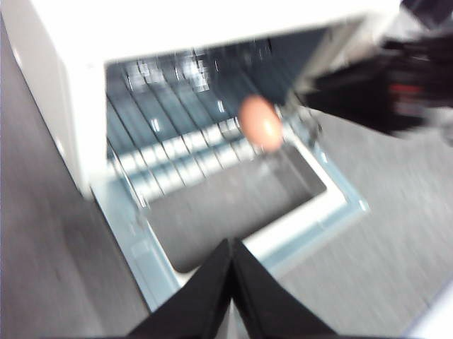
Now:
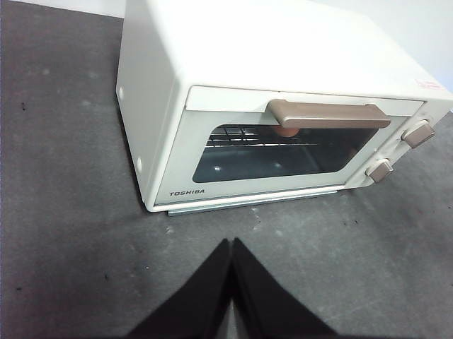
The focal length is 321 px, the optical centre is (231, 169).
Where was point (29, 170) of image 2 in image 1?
out of view
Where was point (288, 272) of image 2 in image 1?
[247, 219]
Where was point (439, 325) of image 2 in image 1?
[391, 234]
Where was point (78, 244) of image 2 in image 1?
[17, 245]
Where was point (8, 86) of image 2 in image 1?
out of view
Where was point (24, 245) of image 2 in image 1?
out of view
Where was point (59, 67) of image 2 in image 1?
out of view
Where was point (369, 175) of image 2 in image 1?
hidden
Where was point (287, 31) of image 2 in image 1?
out of view
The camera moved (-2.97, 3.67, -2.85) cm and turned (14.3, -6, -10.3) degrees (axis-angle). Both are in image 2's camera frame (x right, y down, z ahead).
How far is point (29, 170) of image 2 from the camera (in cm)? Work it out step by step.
Same point in image 1: out of view, so can't triangulate
Estimated depth: about 36.7 cm
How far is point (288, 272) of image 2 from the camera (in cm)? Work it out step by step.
Same point in image 1: (247, 219)
Lens distortion: small
Without the rotation = (247, 219) rotated by (-14.3, 6, 10.3) degrees = (266, 312)
Disparity in y = 312 - 272 = 40 px
Pixels from centre = 312 - 169 = 143 px
Depth = (focal length * move down - pixels from centre * move ahead) / disparity = (321 * 3.67 - 143 * (-2.85)) / 40 = (1178.07 - (-407.55)) / 40 = 1585.62 / 40 = 39.6 cm
